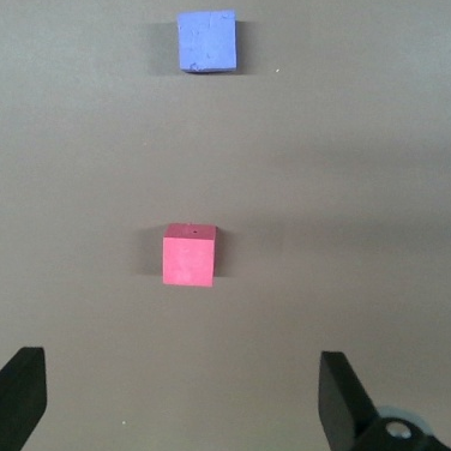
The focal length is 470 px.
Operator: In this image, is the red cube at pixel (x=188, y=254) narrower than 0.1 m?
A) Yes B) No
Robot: A
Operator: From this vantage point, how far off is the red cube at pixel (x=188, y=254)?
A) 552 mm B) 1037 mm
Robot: A
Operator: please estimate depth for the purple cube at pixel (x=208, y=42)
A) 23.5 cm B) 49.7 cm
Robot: B
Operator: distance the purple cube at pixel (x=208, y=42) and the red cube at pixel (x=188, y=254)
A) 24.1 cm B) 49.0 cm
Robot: A
